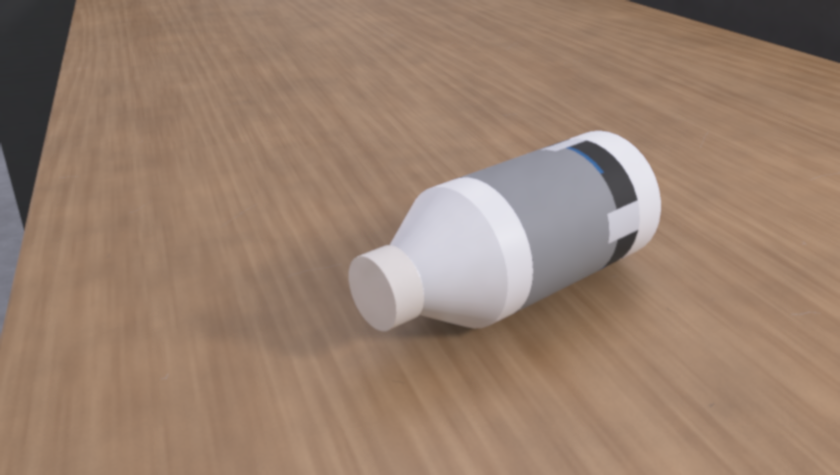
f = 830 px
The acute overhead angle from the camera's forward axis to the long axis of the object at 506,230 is 51°.
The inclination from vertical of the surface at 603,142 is 80°.
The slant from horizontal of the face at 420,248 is 39°.
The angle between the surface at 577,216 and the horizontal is 63°.
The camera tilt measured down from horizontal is 26°.
